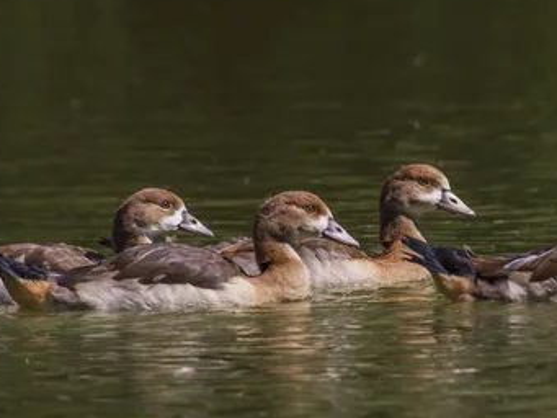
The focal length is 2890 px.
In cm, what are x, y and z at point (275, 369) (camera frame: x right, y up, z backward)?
(-2, -97, -1741)

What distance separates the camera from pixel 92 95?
3534 centimetres

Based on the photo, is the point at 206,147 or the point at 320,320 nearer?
the point at 320,320

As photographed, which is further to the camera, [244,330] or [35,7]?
[35,7]

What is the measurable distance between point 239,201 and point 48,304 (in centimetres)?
557

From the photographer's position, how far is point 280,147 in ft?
96.5

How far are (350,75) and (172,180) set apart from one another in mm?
10059

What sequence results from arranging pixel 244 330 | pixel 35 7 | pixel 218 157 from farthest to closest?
pixel 35 7 → pixel 218 157 → pixel 244 330

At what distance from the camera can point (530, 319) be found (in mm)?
19191

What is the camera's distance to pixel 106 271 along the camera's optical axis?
2015 cm

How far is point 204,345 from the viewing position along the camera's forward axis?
728 inches

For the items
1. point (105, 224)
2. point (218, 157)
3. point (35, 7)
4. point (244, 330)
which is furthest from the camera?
point (35, 7)

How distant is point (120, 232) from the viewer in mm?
21886

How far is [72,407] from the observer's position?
16394mm

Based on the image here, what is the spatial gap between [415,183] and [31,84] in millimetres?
14723

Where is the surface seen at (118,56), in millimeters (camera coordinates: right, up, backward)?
(-2218, 2117, -40122)

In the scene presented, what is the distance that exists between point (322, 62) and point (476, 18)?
5605mm

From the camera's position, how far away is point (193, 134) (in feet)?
102

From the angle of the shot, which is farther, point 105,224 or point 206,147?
point 206,147

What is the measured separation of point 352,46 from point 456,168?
1367cm

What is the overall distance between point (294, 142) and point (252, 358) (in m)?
12.0

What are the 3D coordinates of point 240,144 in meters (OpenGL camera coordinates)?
(-0.39, 0.67, -29.92)

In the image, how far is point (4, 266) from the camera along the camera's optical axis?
65.3 ft
